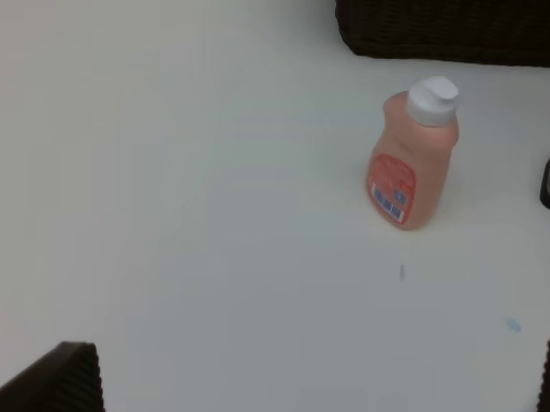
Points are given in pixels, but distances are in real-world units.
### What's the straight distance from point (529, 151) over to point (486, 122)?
Approximately 1.5 in.

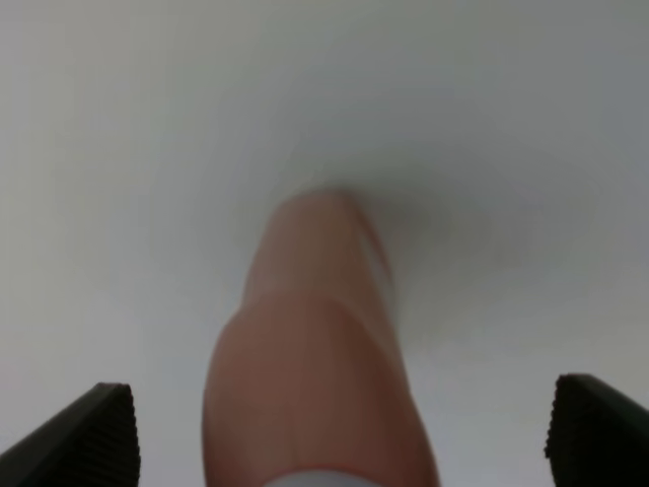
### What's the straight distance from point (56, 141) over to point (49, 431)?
Approximately 3.4 in.

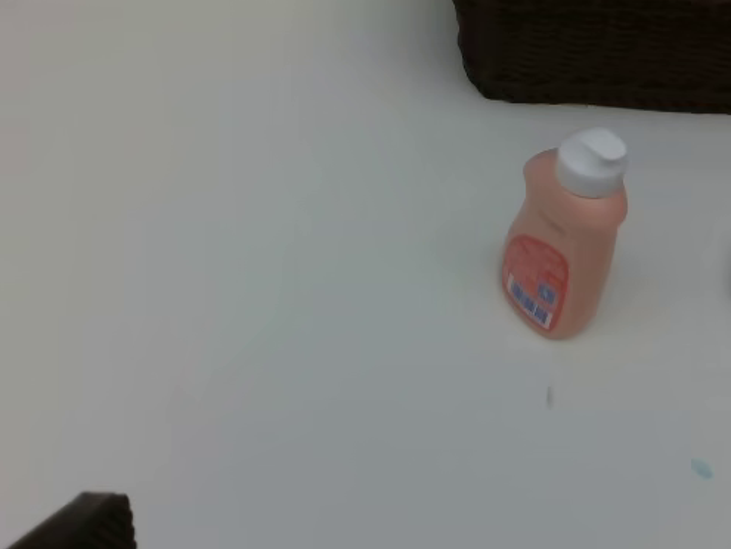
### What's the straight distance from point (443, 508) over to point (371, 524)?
Approximately 1.2 in.

